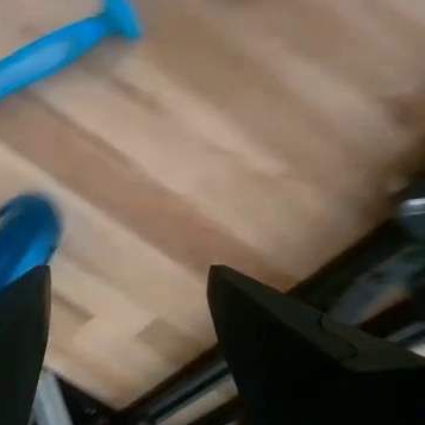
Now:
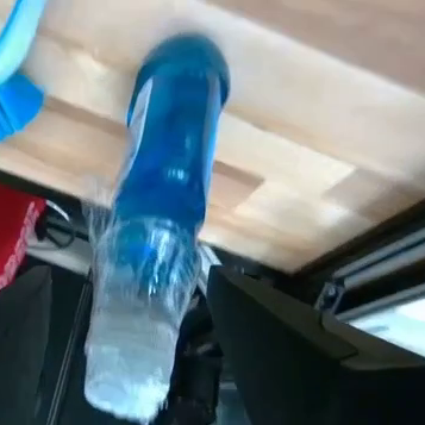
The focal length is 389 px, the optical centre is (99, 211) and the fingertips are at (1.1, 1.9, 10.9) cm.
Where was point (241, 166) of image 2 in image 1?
[75, 301]
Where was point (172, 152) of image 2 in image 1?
out of view
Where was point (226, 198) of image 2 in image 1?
[65, 328]
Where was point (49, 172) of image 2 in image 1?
out of view
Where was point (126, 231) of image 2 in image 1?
out of view
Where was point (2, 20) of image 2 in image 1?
out of view
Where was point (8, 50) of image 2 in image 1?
out of view
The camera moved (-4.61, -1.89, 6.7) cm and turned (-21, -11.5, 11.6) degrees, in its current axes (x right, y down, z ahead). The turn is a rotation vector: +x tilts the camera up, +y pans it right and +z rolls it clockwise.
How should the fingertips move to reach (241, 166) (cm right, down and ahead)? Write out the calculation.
In image 1: (75, 301)
Lens distortion: small
Corrected for the turn = (75, 301) rotated by (21, 11.5, -11.6) degrees = (158, 152)
Shift in x = 158 − 241 = -83 px
Pixels from centre = 158 − 99 = 59 px
Depth = (focal length × move right − pixels from centre × move ahead) / shift = (389 × (-4.61) − 59 × 6.7) / (-83) = (-1793.29 − 395.3) / (-83) = -2188.59 / (-83) = 26.4 cm
Right of the camera = (x − centre x) × depth / focal length = (241 − 99) × 26.4 / 389 = 9.6 cm
Down from the camera = (y − centre y) × depth / focal length = (166 − 211) × 26.4 / 389 = -3.1 cm
From the fingertips = (right, down, depth) − fingertips = (9.6, -3.1, 26.4) − (1.1, 1.9, 10.9) = (8.5, -5.0, 15.5) cm
Between the fingers? no
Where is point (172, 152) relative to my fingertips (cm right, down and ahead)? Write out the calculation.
In image 1: out of view, so can't triangulate
Estimated depth ≈ 15.3 cm
Right of the camera = (x − centre x) × depth / focal length = (172 − 99) × 15.3 / 389 = 2.9 cm
Down from the camera = (y − centre y) × depth / focal length = (152 − 211) × 15.3 / 389 = -2.3 cm
From the fingertips = (right, down, depth) − fingertips = (2.9, -2.3, 15.3) − (1.1, 1.9, 10.9) = (1.8, -4.2, 4.4) cm
Between the fingers? no
